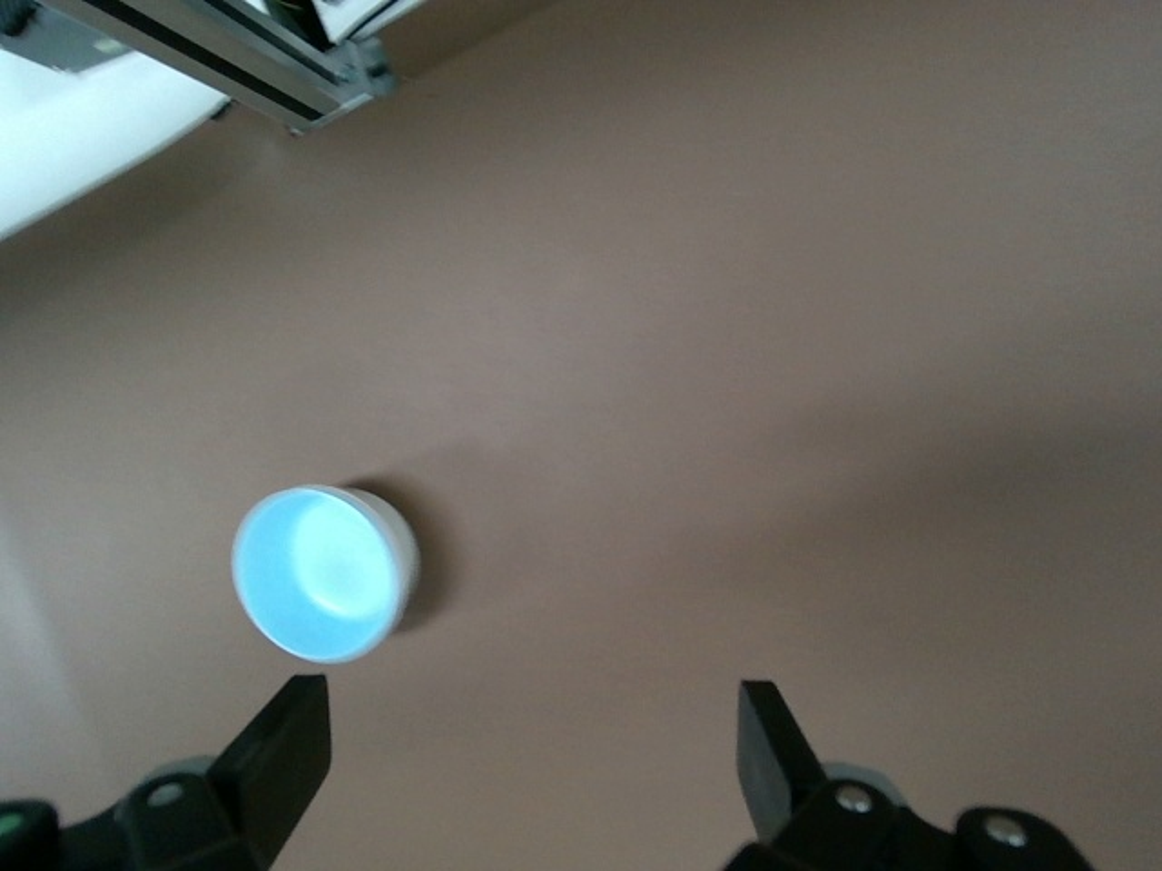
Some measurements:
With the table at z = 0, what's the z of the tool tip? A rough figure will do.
~0.32 m
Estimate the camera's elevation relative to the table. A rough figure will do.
~0.47 m
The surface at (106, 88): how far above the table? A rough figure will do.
~0.04 m
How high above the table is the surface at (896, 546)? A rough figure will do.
~0.00 m
